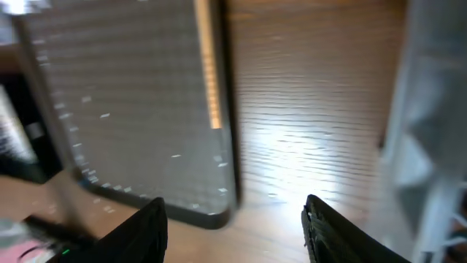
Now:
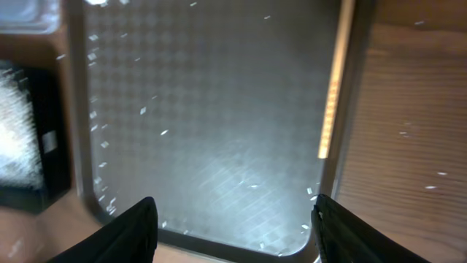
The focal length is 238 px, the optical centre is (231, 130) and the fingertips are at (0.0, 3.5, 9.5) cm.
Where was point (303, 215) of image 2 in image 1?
[217, 180]
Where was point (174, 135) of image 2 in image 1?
[113, 116]
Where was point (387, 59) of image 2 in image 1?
[253, 23]
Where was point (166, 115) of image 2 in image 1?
[103, 101]
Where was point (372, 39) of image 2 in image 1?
[235, 3]
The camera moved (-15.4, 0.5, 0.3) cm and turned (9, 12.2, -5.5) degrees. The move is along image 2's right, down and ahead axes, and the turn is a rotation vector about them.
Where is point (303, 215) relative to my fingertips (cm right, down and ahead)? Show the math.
In image 1: (217, 180)
Lens distortion: small
With the camera's turn undone = (217, 180) rotated by (-9, -12.2, 5.5) degrees = (156, 219)
Parallax in x = 156 - 303 = -147 px
Pixels from centre = 156 - 231 = -75 px
Depth = (focal length * move right - pixels from centre * move ahead) / parallax = (238 * (-15.4) - (-75) * 0.3) / (-147) = (-3665.2 - (-22.5)) / (-147) = -3642.7 / (-147) = 24.8 cm
Right of the camera ≈ 7.6 cm
Down from the camera ≈ 9.0 cm
From the fingertips = (right, down, depth) - fingertips = (7.6, 9.0, 24.8) - (0.0, 3.5, 9.5) = (7.6, 5.5, 15.3) cm
Between the fingers? no
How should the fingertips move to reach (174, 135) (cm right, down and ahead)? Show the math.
In image 1: (113, 116)
Lens distortion: small
With the camera's turn undone = (113, 116) rotated by (-9, -12.2, 5.5) degrees = (42, 139)
Parallax in x = 42 - 174 = -132 px
Pixels from centre = 42 - 231 = -189 px
Depth = (focal length * move right - pixels from centre * move ahead) / parallax = (238 * (-15.4) - (-189) * 0.3) / (-132) = (-3665.2 - (-56.7)) / (-132) = -3608.5 / (-132) = 27.3 cm
Right of the camera = (x - centre x) * depth / focal length = (174 - 231) * 27.3 / 238 = -6.5 cm
Down from the camera = (y - centre y) * depth / focal length = (135 - 130) * 27.3 / 238 = 0.6 cm
From the fingertips = (right, down, depth) - fingertips = (-6.5, 0.6, 27.3) - (0.0, 3.5, 9.5) = (-6.5, -2.9, 17.8) cm
Between the fingers? no
